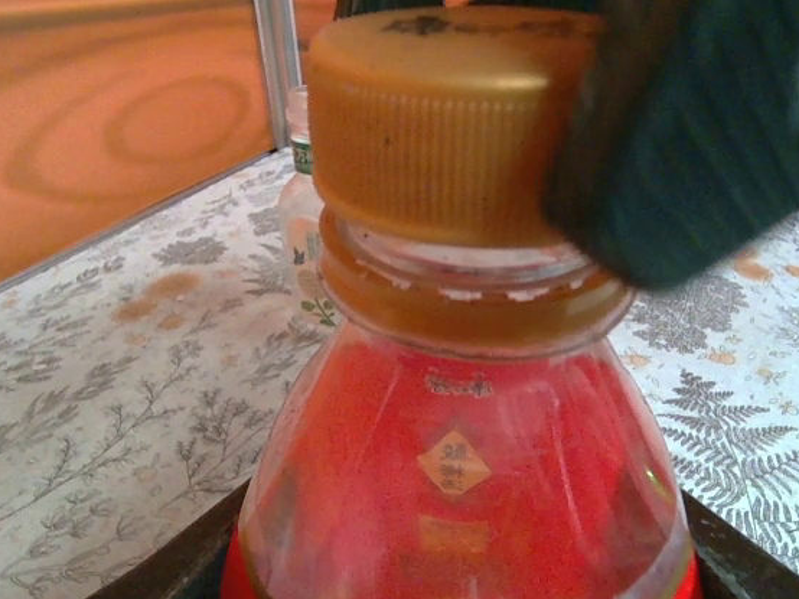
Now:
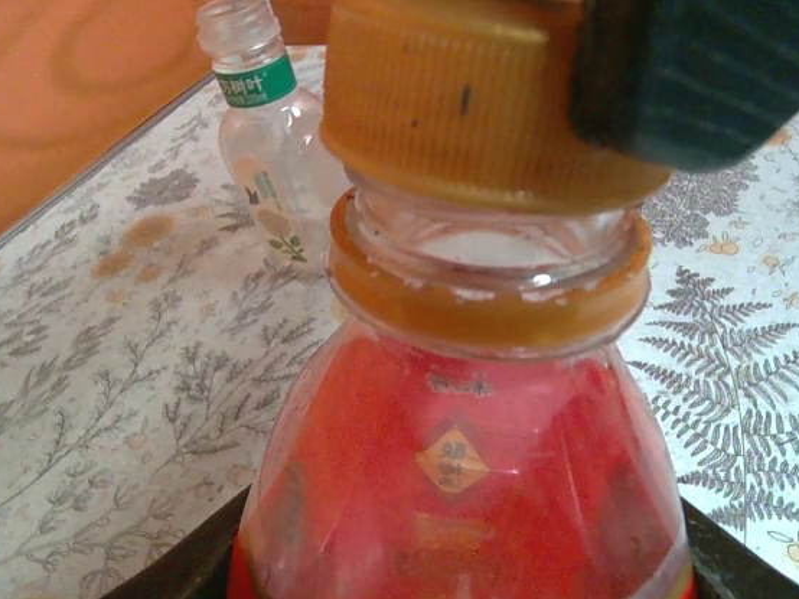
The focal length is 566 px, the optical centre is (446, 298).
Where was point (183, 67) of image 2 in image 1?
[219, 153]
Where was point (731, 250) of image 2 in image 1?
[729, 360]
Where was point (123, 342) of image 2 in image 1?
[139, 381]
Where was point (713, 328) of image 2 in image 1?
[718, 424]
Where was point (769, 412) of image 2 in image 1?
[776, 502]
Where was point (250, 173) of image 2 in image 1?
[303, 234]
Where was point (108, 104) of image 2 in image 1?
[146, 173]
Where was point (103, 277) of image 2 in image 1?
[123, 320]
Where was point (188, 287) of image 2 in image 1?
[210, 339]
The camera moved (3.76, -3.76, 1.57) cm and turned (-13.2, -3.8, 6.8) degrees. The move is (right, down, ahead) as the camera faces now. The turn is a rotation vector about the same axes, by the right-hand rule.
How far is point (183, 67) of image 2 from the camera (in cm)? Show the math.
Match in image 1: (219, 153)
Lens distortion: small
With the camera's turn undone = (219, 153) rotated by (13.2, 3.8, -6.8) degrees = (220, 38)
Shift in x = 220 - 183 = 37 px
Pixels from centre = 220 - 446 = -226 px
Depth = (focal length × move right - pixels from centre × move ahead) / shift = (566 × 3.76 - (-226) × 1.57) / 37 = (2128.16 - (-354.82)) / 37 = 2482.98 / 37 = 67.1 cm
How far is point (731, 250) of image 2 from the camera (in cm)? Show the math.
Match in image 1: (729, 360)
Lens distortion: small
With the camera's turn undone = (729, 360) rotated by (13.2, 3.8, -6.8) degrees = (778, 191)
Shift in y = 191 - 250 = -59 px
Pixels from centre = 191 - 298 = -107 px
Depth = (focal length × move down - pixels from centre × move ahead) / shift = (566 × (-3.76) - (-107) × 1.57) / (-59) = (-2128.16 - (-167.99)) / (-59) = -1960.17 / (-59) = 33.2 cm
